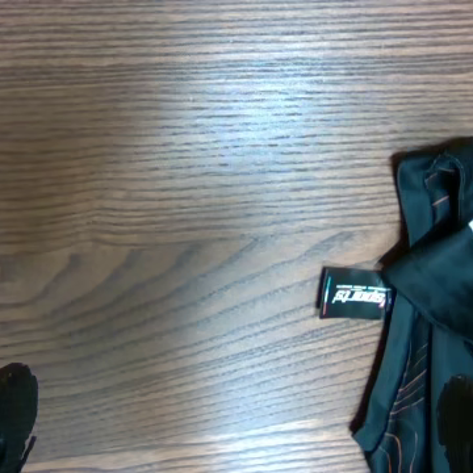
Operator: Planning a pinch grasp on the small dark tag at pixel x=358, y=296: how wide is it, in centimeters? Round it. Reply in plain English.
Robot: The physical width of the small dark tag at pixel x=358, y=296 comes out to 3 cm.
